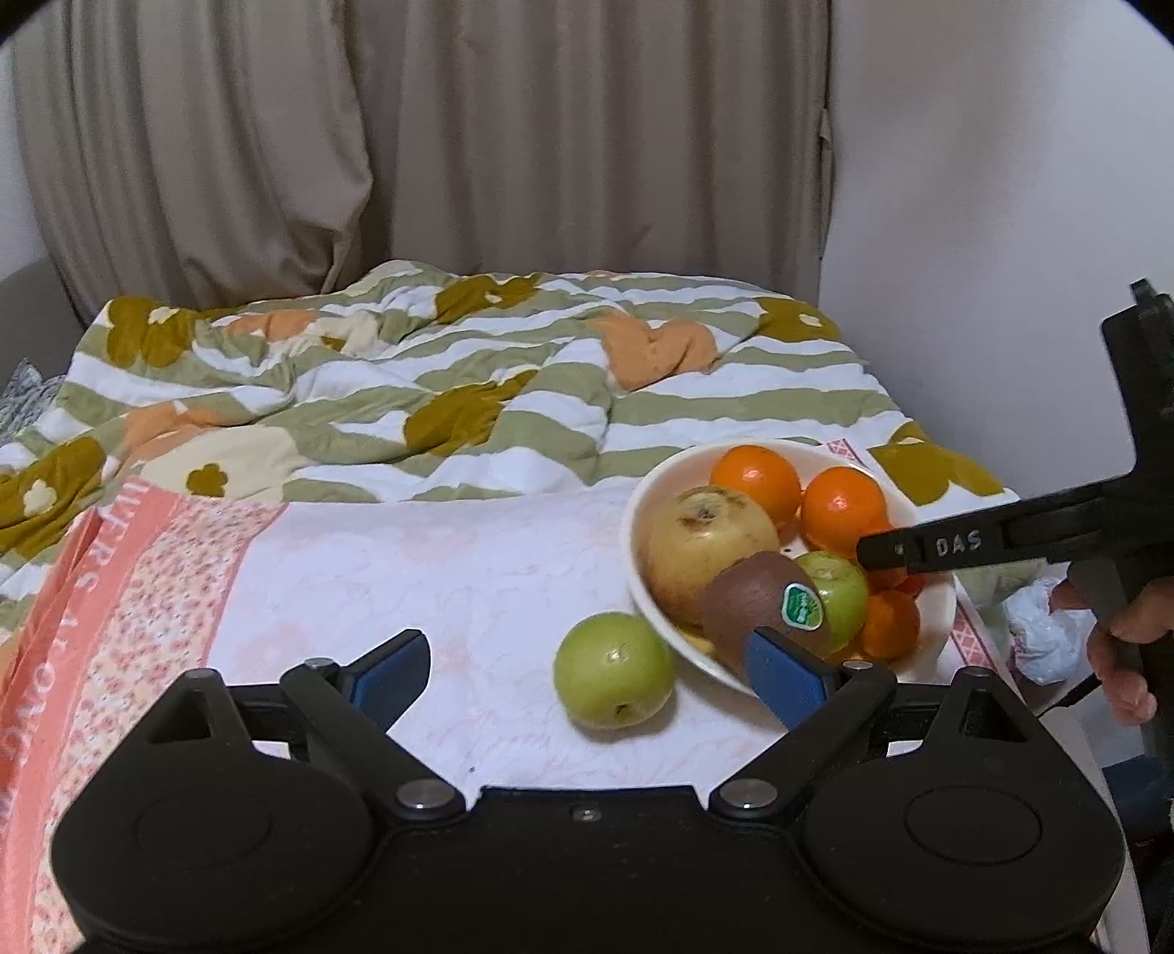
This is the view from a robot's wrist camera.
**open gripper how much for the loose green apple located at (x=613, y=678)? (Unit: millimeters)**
Approximately 54 millimeters

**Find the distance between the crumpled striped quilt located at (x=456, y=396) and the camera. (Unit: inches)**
Approximately 30.0 inches

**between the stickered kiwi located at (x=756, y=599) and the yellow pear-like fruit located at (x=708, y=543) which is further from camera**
The yellow pear-like fruit

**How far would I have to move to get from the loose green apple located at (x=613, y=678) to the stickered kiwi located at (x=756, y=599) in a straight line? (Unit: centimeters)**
Approximately 6.8 centimeters

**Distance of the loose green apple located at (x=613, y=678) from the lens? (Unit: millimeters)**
Approximately 225 millimeters

